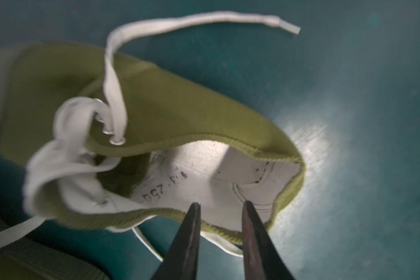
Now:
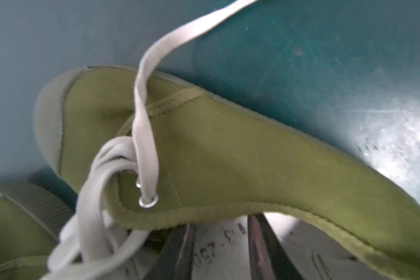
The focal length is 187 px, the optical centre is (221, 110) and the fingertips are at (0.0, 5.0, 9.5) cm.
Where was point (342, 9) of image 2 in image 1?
[252, 45]
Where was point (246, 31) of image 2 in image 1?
[191, 42]
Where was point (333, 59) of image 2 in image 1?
[244, 73]
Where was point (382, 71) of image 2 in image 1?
[269, 85]
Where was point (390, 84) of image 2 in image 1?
[272, 93]
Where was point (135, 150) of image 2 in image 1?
[108, 102]
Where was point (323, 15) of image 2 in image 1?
[241, 45]
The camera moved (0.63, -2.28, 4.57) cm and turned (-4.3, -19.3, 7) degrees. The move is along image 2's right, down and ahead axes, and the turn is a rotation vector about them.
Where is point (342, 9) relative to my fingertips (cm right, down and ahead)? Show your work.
Same point in image 1: (252, 45)
Lens distortion: small
With the camera's turn undone = (252, 45) rotated by (4.3, 19.3, -7) degrees = (315, 12)
Parallax in x = 315 − 342 = -27 px
Pixels from centre = 315 − 221 = 94 px
Depth = (focal length × move right − pixels from centre × move ahead) / parallax = (187 × 0.63 − 94 × 4.57) / (-27) = (117.81 − 429.58) / (-27) = -311.77 / (-27) = 11.5 cm
Right of the camera ≈ 7.4 cm
Down from the camera ≈ -5.8 cm
Offset = (right, down, depth) − fingertips = (7.4, -5.8, 11.5) − (0.0, 5.0, 9.5) = (7.4, -10.8, 2.0) cm
Between the fingers? no
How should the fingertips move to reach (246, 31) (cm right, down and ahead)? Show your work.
Same point in image 1: (191, 42)
Lens distortion: small
With the camera's turn undone = (191, 42) rotated by (4.3, 19.3, -7) degrees = (245, 26)
Parallax in y = 26 − 31 = -5 px, too small to triangulate
Depth by eye ≈ 12.5 cm
Right of the camera ≈ 1.7 cm
Down from the camera ≈ -4.9 cm
Offset = (right, down, depth) − fingertips = (1.7, -4.9, 12.5) − (0.0, 5.0, 9.5) = (1.7, -9.9, 3.0) cm
Between the fingers? no
